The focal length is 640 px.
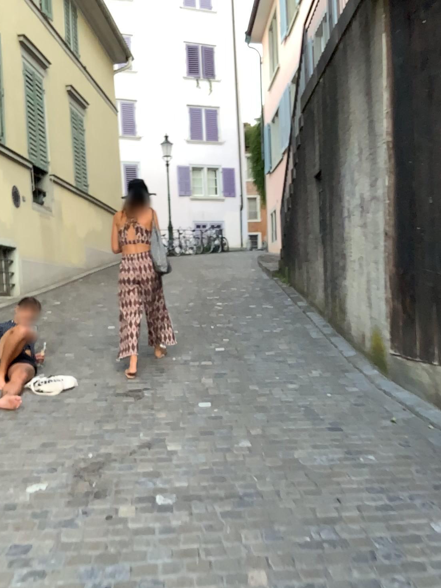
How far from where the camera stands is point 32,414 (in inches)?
168

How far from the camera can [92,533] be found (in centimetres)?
268

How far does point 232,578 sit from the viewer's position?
2343mm

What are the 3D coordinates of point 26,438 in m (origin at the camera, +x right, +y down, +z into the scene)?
(-1.17, 0.87, 3.82)

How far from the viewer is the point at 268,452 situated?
3.61m

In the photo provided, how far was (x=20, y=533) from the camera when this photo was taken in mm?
2668

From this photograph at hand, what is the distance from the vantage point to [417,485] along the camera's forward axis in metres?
3.16

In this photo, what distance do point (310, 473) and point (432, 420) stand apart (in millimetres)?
1248

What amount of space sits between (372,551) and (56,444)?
1.99 metres

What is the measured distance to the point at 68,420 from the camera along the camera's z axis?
417cm

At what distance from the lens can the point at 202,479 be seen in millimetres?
3241

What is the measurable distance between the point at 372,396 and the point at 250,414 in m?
0.99

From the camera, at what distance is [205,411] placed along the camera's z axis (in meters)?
4.38

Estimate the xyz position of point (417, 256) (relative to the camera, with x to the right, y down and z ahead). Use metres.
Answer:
(1.36, -0.26, 4.46)

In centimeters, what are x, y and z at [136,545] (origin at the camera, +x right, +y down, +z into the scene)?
(-34, 103, 259)
